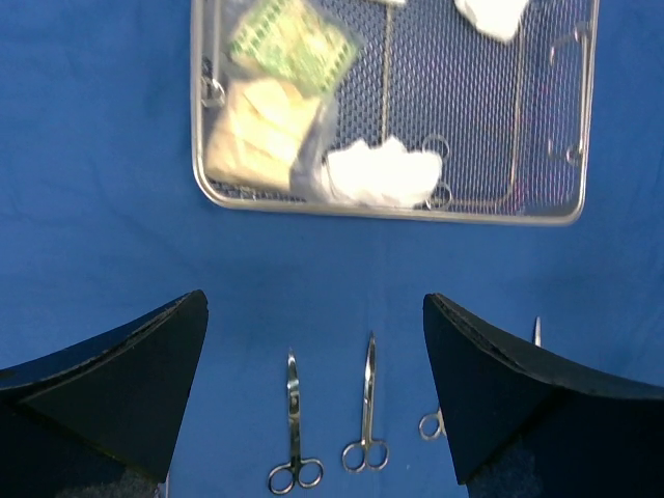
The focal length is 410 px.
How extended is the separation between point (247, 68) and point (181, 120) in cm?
6.5

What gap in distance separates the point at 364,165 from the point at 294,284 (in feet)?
0.391

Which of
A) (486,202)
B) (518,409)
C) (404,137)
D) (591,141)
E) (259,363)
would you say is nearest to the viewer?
(518,409)

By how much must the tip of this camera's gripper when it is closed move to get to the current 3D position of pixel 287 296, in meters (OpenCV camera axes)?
(-0.031, 0.020, 0.206)

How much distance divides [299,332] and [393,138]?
7.56 inches

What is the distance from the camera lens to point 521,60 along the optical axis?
41.4 cm

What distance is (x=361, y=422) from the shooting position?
390 mm

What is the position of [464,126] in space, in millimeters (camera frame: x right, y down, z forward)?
(132, -125, 398)

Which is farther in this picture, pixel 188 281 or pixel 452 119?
pixel 452 119

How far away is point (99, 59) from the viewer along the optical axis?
0.290 metres

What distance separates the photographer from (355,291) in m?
0.377

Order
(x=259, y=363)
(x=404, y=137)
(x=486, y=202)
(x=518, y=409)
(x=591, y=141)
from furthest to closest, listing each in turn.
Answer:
(x=591, y=141)
(x=486, y=202)
(x=404, y=137)
(x=259, y=363)
(x=518, y=409)

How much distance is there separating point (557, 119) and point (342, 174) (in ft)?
0.750

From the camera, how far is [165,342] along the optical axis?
0.111 metres

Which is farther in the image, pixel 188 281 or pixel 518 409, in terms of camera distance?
pixel 188 281

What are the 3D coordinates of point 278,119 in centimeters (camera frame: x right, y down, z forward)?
(-3.9, -10.1, 30.8)

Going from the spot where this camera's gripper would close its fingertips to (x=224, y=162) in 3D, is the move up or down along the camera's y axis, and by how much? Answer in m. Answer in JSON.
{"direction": "up", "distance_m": 0.084}

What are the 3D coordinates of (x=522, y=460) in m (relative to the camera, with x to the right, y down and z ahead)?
(0.035, 0.038, 0.074)

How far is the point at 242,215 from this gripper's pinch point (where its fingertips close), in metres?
0.204

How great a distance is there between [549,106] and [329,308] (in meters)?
0.298

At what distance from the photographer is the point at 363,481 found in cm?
39.6

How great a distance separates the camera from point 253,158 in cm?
30.5

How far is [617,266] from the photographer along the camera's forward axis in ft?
1.621

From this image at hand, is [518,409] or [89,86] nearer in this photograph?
[518,409]

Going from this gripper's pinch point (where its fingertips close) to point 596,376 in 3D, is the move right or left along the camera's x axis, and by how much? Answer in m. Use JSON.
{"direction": "right", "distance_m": 0.055}

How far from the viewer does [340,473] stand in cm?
38.7

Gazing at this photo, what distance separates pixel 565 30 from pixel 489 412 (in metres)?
0.429
